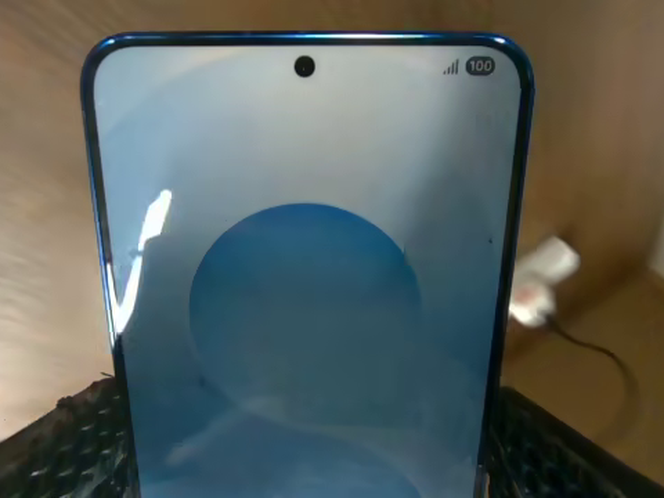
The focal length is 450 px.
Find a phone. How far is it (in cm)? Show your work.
Position in the image: (307, 154)
Edge pixels: (103, 265), (512, 265)
Size in pixels = 512 - 103 = 409 px
Actual size ~ 7.5 cm
Depth = focal length * actual size / size in pixels = 450 * 7.5 / 409 = 8.3 cm
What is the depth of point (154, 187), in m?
0.079
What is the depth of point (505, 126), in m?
0.074
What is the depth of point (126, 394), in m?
0.090
